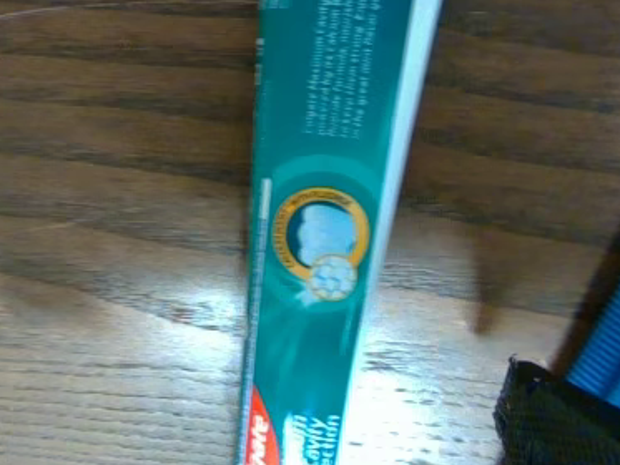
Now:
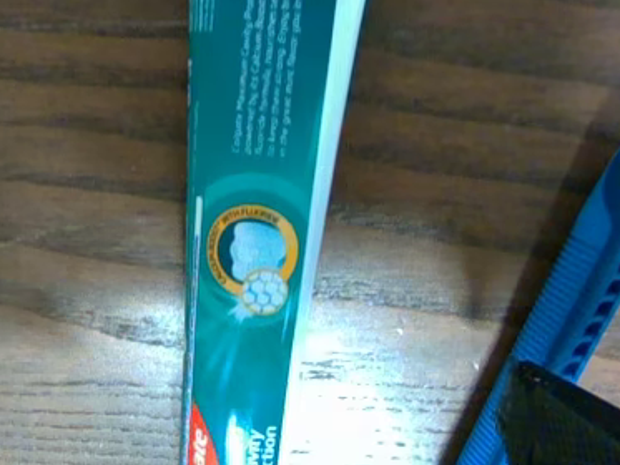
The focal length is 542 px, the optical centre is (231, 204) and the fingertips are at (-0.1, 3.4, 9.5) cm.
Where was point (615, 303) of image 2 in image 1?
out of view
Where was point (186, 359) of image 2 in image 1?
[247, 344]
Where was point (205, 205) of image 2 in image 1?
[273, 187]
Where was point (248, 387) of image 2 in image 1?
[311, 375]
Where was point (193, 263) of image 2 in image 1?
[258, 246]
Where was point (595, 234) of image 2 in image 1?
out of view
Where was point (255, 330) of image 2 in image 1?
[321, 316]
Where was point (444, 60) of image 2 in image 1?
[523, 42]
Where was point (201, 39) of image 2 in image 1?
[274, 16]
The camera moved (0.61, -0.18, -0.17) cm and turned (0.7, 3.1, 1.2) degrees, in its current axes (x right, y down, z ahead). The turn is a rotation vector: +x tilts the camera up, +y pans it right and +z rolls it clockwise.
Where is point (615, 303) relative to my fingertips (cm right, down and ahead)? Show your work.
Same point in image 1: out of view, so can't triangulate
Depth ≈ 9.6 cm
Right of the camera = (x − centre x) × depth ÷ focal length = (615 − 231) × 9.6 ÷ 542 = 6.8 cm
Down from the camera = (y − centre y) × depth ÷ focal length = (303 − 204) × 9.6 ÷ 542 = 1.8 cm
From the fingertips = (right, down, depth) − fingertips = (6.8, 1.8, 9.6) − (-0.1, 3.4, 9.5) = (6.9, -1.6, 0.1) cm
Between the fingers? no
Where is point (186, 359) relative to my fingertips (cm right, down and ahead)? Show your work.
Same point in image 1: (247, 344)
Lens distortion: small
Without the rotation = (247, 344) rotated by (-0.7, -3.1, -1.2) degrees = (221, 351)
Disparity in x = 221 − 186 = 35 px
Pixels from centre = 221 − 231 = -10 px
Depth = (focal length × move right − pixels from centre × move ahead) ÷ disparity = (542 × 0.61 − (-10) × (-0.17)) ÷ 35 = (330.62 − 1.7) ÷ 35 = 328.92 ÷ 35 = 9.4 cm
Right of the camera = (x − centre x) × depth ÷ focal length = (186 − 231) × 9.4 ÷ 542 = -0.8 cm
Down from the camera = (y − centre y) × depth ÷ focal length = (359 − 204) × 9.4 ÷ 542 = 2.7 cm
From the fingertips = (right, down, depth) − fingertips = (-0.8, 2.7, 9.4) − (-0.1, 3.4, 9.5) = (-0.7, -0.7, -0.1) cm
Between the fingers? yes
